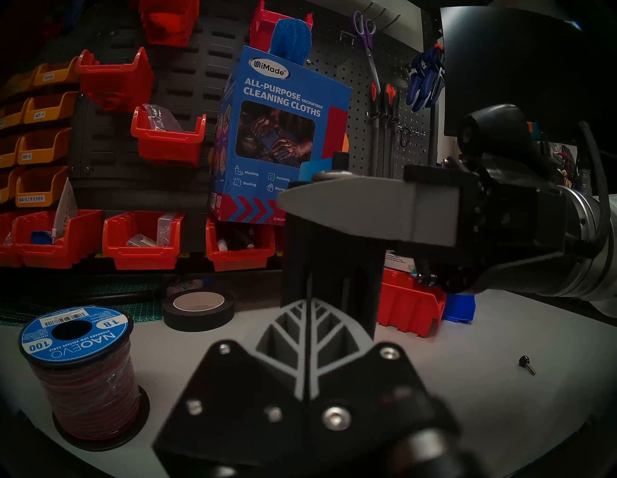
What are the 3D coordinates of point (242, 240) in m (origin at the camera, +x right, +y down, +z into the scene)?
(-0.107, 0.000, 0.384)

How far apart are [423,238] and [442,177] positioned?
2.8cm

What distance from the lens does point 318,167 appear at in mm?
362

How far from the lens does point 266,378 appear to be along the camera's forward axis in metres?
0.067

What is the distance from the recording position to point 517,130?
114 mm

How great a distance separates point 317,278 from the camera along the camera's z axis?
0.404 feet

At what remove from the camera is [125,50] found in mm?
366

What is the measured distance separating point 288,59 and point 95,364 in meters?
0.451

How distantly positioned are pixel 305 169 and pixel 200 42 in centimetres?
39.8

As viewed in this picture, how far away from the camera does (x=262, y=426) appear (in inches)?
2.03

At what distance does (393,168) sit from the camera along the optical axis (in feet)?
2.229

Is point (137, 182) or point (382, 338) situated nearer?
point (382, 338)

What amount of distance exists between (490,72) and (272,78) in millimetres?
512

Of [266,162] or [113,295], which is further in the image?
[113,295]

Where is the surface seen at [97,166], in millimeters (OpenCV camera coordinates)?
(-417, -147, 394)

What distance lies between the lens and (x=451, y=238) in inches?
4.01

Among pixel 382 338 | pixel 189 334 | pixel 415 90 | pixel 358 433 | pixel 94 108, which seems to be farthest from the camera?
pixel 415 90

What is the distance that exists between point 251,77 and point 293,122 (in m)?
0.082

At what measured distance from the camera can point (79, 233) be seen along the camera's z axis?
29.5cm

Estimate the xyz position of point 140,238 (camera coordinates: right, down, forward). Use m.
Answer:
(-0.281, -0.003, 0.365)

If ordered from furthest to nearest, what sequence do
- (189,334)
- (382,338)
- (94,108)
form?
1. (94,108)
2. (382,338)
3. (189,334)

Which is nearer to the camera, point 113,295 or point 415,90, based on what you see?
point 113,295

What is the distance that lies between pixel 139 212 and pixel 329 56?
58.1 centimetres
